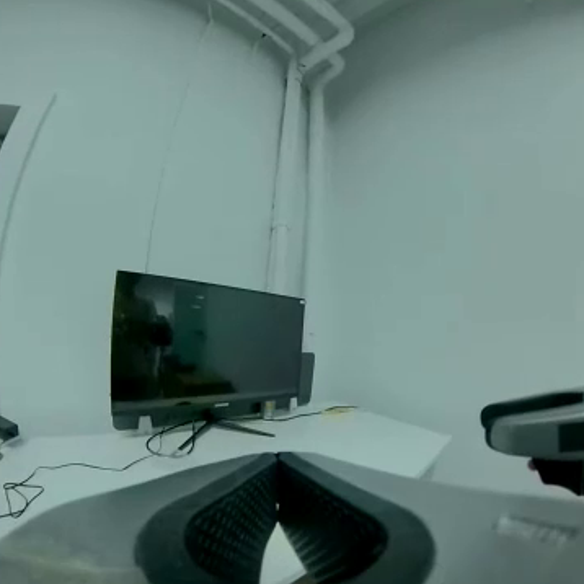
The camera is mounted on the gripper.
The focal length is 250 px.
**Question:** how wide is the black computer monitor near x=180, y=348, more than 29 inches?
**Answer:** no

